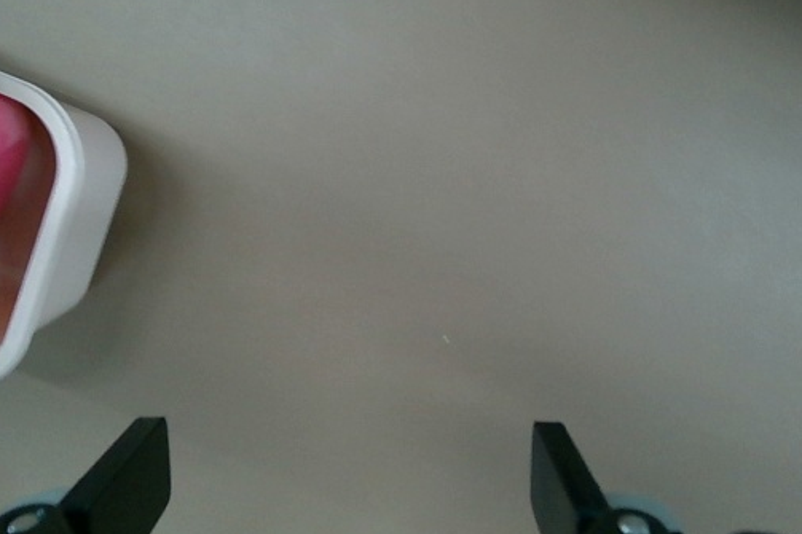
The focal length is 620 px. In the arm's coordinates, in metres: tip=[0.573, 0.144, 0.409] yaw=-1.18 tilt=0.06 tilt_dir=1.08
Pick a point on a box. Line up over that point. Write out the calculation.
Box: pixel (72, 228)
Spot straight below the gripper: (398, 245)
Gap right in the image ≈ -0.242 m
Gap up in the image ≈ 0.029 m
Image right, in the arm's axes = (cos(yaw), sin(yaw)) = (cos(-1.18), sin(-1.18)) = (0.381, -0.925)
Image up, in the arm's axes = (-sin(yaw), cos(yaw)) = (0.925, 0.381)
Move = gap right · image right + gap up · image up = -0.242 · (0.381, -0.925) + 0.029 · (0.925, 0.381) = (-0.065, 0.235) m
Goal = tip + move = (0.573, 0.144) + (-0.065, 0.235) = (0.508, 0.379) m
Length of the move = √((-0.065)² + 0.235²) = 0.244 m
Lined up to begin with (within 0.02 m)? 0.244 ≥ 0.02, so no
